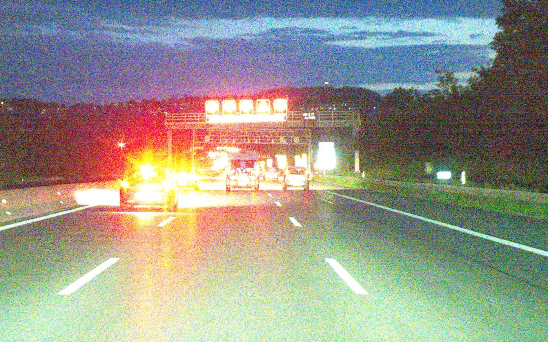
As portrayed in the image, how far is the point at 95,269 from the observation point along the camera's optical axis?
1887cm

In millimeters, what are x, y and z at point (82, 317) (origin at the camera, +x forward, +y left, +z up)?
(13226, 1886, -1433)

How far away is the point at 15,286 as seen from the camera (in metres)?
16.3

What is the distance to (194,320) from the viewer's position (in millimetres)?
13057

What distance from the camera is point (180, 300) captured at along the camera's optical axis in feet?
49.2

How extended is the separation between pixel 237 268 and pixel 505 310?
6.02 m

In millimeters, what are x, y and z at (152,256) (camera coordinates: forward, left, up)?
(22184, 2004, -1394)

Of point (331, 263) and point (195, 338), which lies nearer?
point (195, 338)

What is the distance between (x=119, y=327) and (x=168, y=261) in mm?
8579

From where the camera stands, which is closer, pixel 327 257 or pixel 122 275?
pixel 122 275

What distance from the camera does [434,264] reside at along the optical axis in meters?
20.8

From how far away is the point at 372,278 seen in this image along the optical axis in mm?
18076

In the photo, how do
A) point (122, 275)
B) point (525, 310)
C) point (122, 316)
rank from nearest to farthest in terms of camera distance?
point (122, 316) → point (525, 310) → point (122, 275)

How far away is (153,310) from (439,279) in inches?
216

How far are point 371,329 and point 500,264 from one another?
8895mm

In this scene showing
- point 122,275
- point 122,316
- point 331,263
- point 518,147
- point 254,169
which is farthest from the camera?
point 254,169

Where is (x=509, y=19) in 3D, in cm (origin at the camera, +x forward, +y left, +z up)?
(6418, -1123, 717)

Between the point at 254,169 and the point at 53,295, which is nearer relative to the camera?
the point at 53,295

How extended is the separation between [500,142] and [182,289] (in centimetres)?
5808

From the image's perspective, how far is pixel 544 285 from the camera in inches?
687

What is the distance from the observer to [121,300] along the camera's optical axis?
14.9 metres

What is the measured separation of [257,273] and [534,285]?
381cm

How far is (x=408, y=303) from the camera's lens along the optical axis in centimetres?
1481
